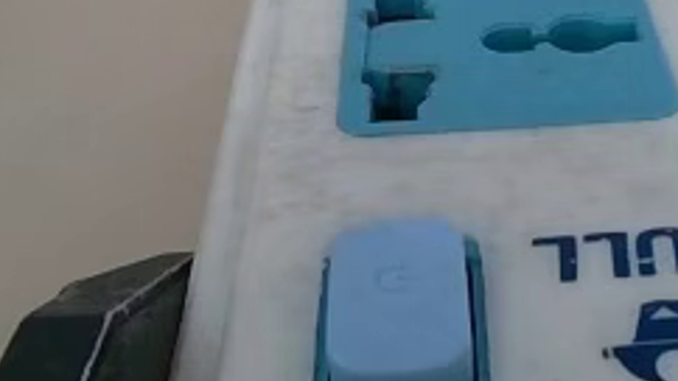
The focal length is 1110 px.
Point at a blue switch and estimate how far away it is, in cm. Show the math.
Pixel: (402, 326)
Edges: (323, 322), (477, 315)
Span in pixels = √((477 - 323)² + (322 - 315)²) = 154 px
Physical span ≈ 1.1 cm
Distance from the camera = focal length × physical span / span in pixels = 1110 × 1.1 / 154 = 7.9 cm
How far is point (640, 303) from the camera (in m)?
0.082
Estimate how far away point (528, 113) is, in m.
0.100
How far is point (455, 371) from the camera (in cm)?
7.5
